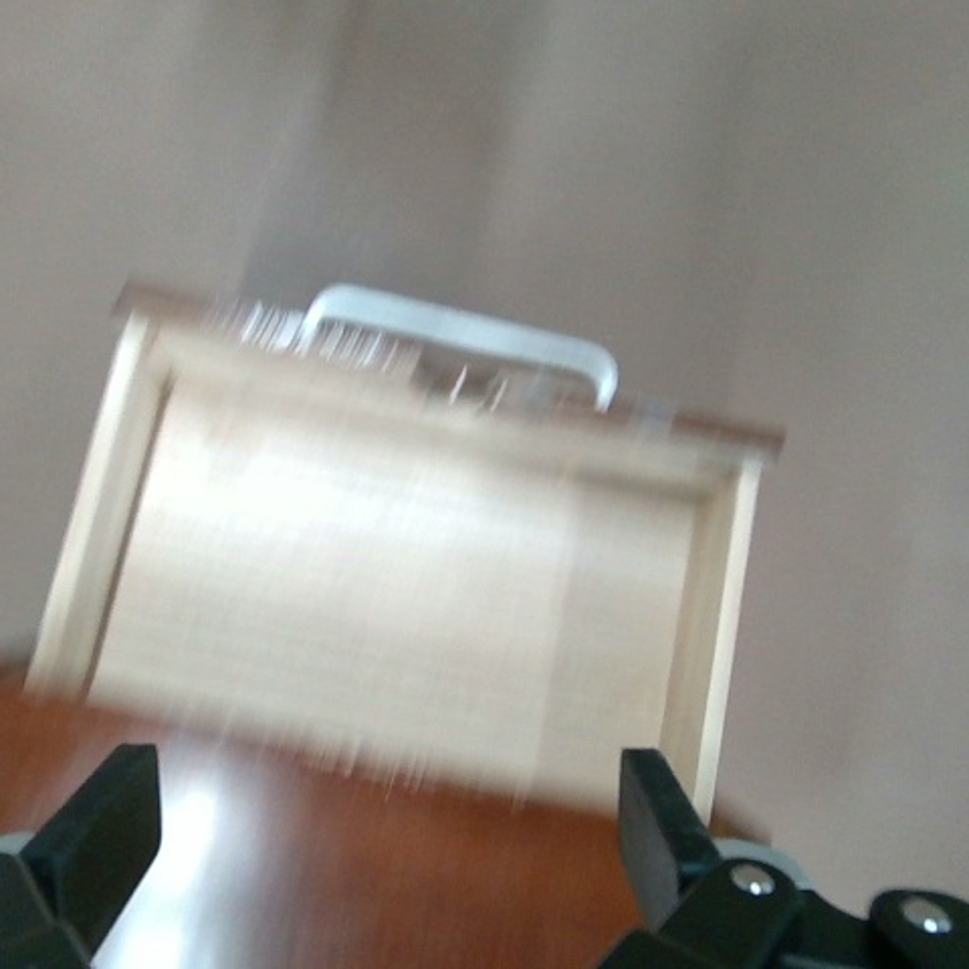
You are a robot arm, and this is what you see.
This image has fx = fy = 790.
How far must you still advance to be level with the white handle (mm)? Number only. 380
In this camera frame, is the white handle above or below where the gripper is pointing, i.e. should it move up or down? up
